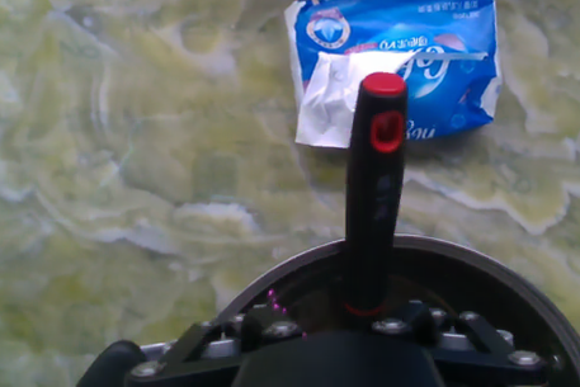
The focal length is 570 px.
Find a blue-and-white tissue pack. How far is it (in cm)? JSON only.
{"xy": [411, 31], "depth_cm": 39.7}
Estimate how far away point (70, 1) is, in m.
0.41
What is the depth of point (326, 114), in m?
0.39
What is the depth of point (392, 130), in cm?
24.3
